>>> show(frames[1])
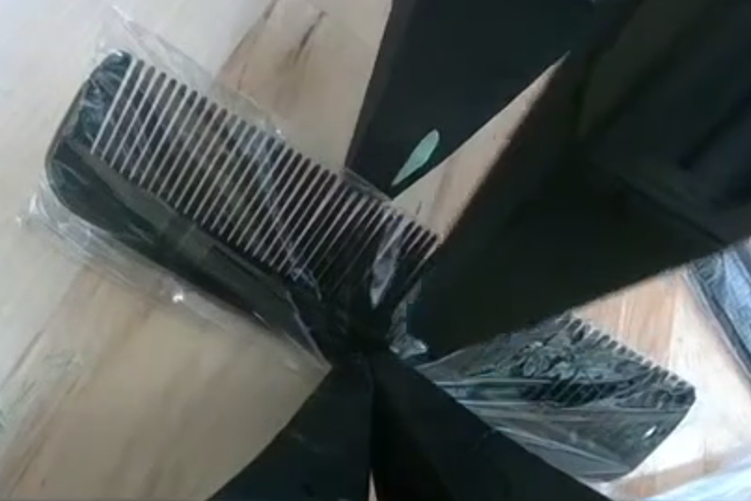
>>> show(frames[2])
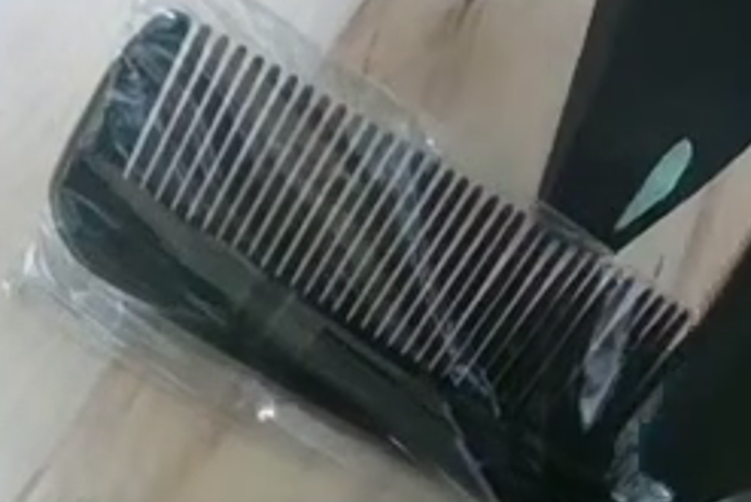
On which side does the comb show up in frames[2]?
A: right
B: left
B
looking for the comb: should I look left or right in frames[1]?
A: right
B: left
B
